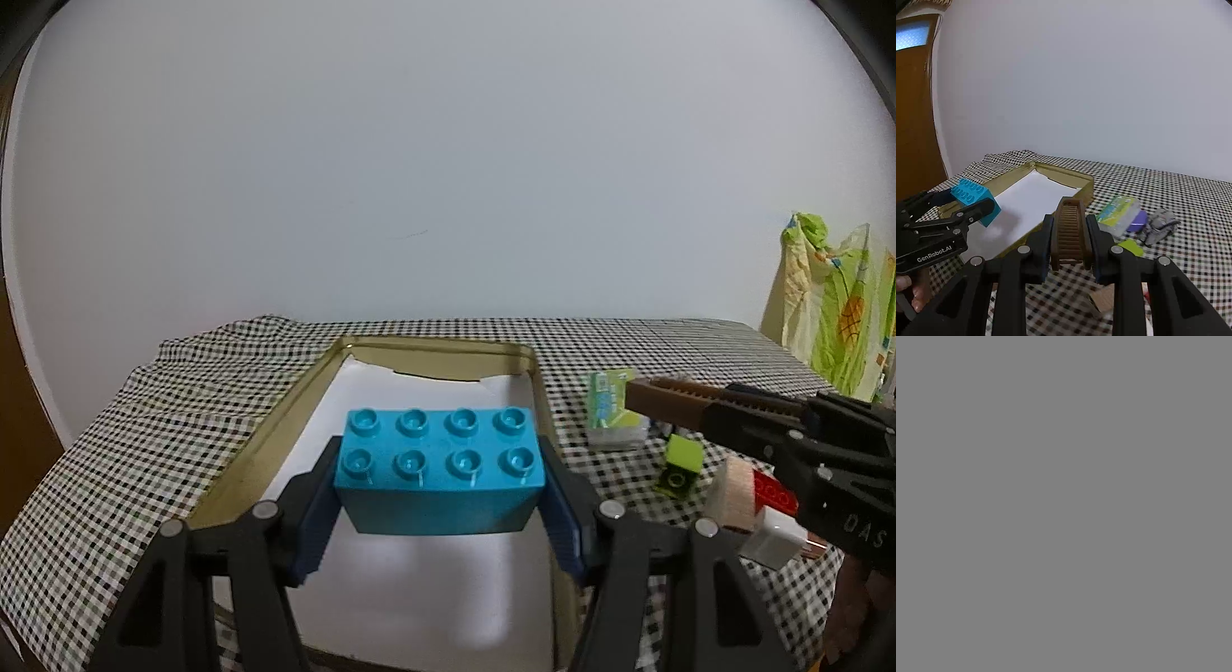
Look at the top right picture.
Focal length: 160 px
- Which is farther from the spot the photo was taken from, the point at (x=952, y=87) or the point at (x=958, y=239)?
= point at (x=952, y=87)
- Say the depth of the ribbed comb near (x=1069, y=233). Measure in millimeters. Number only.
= 98
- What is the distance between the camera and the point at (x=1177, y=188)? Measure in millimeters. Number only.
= 340
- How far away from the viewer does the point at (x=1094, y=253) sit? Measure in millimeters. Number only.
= 74
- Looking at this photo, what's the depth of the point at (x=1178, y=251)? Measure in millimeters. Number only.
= 177
